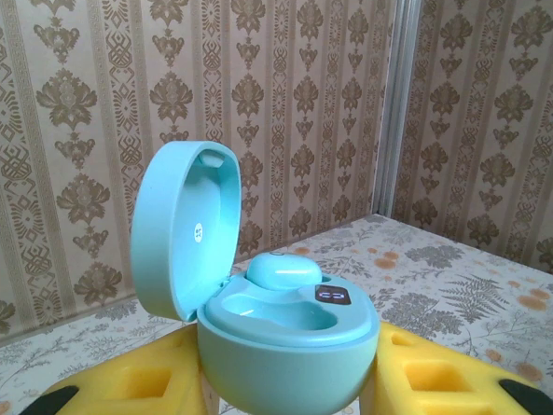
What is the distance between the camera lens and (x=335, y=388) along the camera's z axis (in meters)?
0.064

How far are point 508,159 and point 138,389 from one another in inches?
33.21

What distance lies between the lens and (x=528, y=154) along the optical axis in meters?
0.705

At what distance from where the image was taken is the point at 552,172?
2.230ft

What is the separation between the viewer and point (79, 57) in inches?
18.22

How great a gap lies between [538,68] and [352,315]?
0.809m

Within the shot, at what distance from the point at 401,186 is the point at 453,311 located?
1.482ft

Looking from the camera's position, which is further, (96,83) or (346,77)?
(346,77)

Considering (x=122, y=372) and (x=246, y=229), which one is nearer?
(x=122, y=372)

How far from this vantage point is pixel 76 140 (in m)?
0.486

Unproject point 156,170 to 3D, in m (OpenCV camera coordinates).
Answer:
(-0.022, -0.007, 0.067)

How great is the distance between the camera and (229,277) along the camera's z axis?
101mm

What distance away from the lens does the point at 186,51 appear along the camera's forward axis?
54.9cm

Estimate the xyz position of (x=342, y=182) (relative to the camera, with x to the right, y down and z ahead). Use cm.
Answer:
(16.0, -6.1, 87.8)

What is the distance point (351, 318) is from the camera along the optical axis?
0.072 meters

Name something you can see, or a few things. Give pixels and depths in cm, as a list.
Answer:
- teal charging case (287, 354): 6.1 cm

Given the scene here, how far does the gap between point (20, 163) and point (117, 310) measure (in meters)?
0.236

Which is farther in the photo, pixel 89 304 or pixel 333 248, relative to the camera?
pixel 333 248
